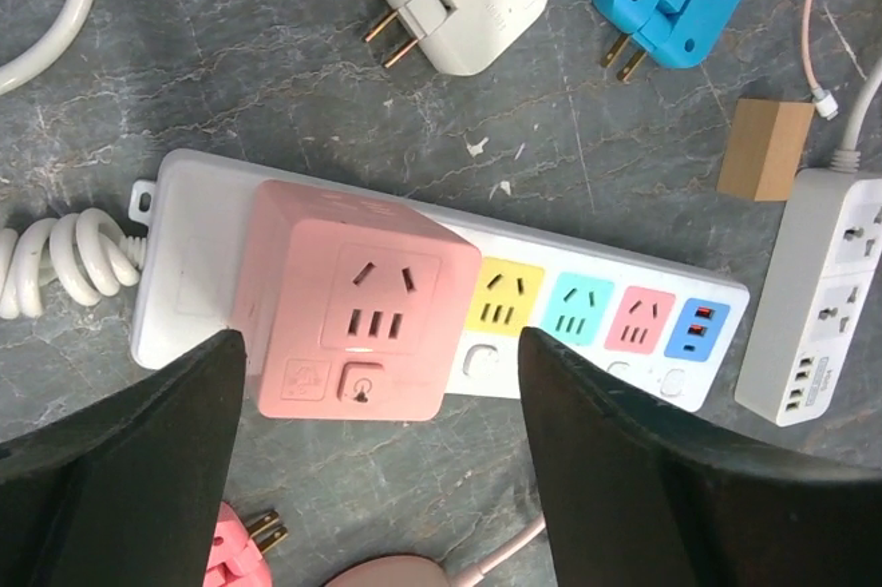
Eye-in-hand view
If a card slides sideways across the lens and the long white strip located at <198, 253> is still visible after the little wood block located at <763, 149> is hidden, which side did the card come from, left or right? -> right
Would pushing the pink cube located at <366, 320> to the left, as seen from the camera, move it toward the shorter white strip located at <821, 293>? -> no
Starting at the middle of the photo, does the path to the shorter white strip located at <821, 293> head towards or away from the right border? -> towards
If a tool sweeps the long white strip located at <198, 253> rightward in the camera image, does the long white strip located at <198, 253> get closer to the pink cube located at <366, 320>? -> yes
